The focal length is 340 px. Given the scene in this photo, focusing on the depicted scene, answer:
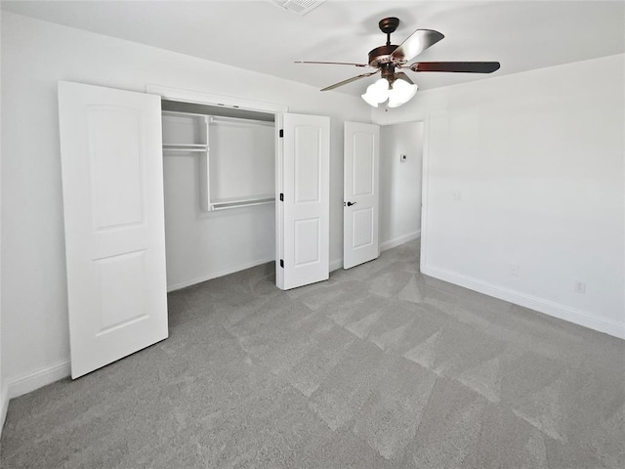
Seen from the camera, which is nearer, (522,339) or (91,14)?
(91,14)

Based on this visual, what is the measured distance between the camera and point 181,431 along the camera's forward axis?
1886 mm

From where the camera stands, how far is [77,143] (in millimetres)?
2219

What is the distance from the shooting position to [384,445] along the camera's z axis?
1799mm

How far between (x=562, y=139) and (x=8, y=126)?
14.3 ft

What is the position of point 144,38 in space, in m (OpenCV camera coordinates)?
(-1.25, -1.45, 2.50)

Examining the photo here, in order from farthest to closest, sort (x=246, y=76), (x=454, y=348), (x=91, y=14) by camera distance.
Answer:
(x=246, y=76), (x=454, y=348), (x=91, y=14)

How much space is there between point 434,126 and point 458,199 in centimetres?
97

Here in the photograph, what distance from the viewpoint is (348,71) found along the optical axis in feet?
11.0

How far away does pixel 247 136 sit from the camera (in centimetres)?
453

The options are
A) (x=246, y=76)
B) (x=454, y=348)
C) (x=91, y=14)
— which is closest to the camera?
(x=91, y=14)

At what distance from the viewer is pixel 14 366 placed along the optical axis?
2188 mm

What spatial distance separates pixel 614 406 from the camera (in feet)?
6.81

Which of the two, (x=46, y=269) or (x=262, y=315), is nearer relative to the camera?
(x=46, y=269)

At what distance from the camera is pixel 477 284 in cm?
399

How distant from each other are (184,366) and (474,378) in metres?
2.07

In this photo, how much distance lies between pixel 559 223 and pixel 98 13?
409 cm

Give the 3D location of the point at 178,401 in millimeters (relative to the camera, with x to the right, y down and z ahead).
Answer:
(-844, 1047, 2125)

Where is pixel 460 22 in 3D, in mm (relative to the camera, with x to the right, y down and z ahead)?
(970, -1386, 2215)

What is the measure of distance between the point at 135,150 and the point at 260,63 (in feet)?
4.65

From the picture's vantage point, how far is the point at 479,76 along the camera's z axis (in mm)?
3553

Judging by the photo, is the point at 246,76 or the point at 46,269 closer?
the point at 46,269

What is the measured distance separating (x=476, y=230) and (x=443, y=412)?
8.21 feet
